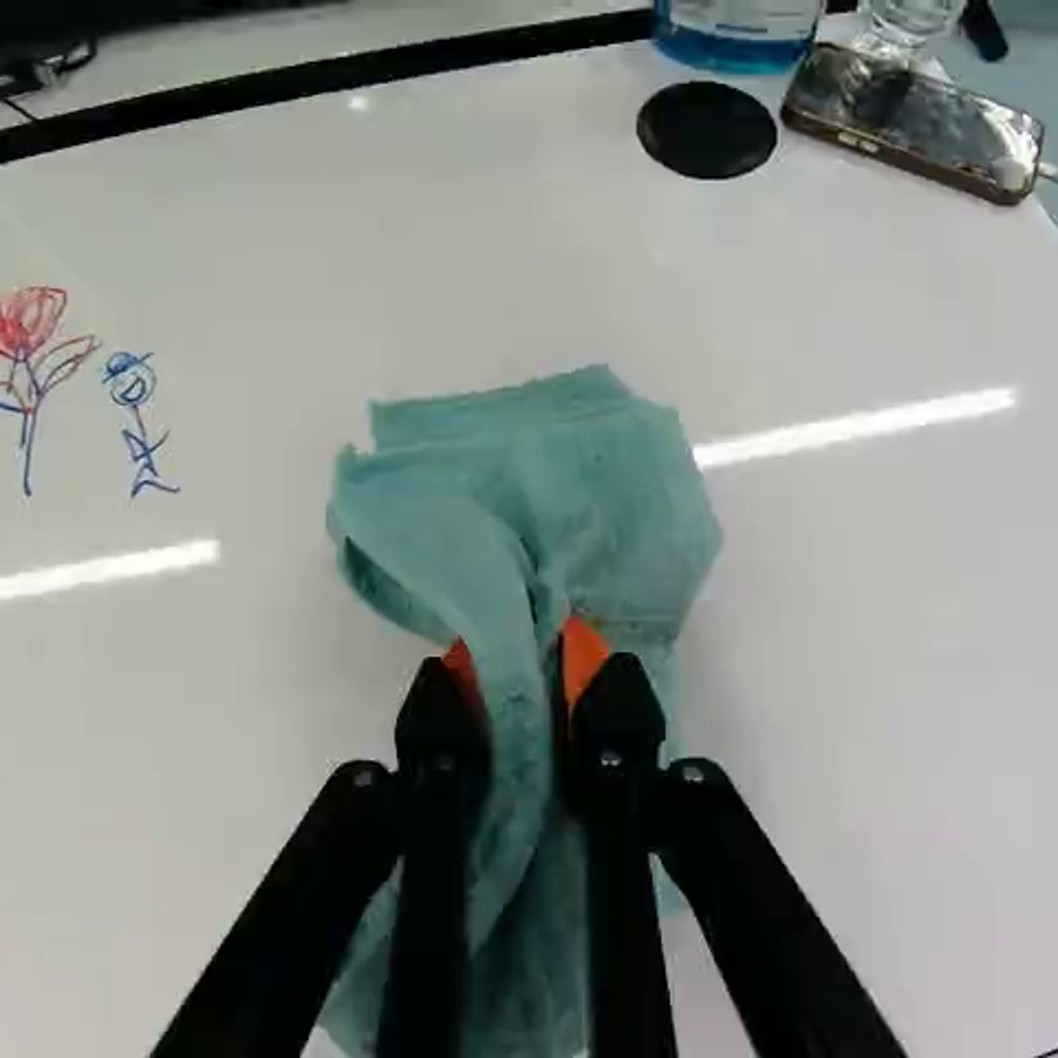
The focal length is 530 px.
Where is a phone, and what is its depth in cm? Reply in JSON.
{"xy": [915, 120], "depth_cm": 32.8}
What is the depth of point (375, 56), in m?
0.366
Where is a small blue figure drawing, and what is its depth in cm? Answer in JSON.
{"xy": [133, 395], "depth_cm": 28.9}
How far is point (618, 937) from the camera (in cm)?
8.9
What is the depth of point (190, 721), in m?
0.238
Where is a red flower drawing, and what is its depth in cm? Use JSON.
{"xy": [25, 325], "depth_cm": 30.3}
